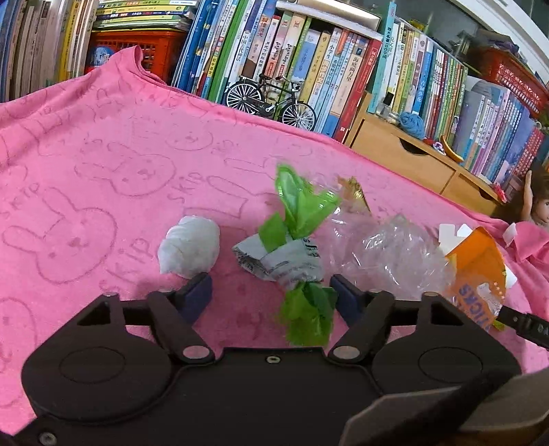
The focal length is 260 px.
> How much further away from here is point (311, 110) than point (366, 77) (m)?
0.076 metres
> From the camera, how far is point (369, 332) (m)?
0.068 metres
> What is the depth value of point (181, 323) (m)?
0.073 metres
> How much distance lies between point (112, 152) and point (369, 332), point to point (m)?
0.287 metres
> Taking point (112, 152) as the closer one, how much farther is point (241, 8) (m)?
0.116 metres
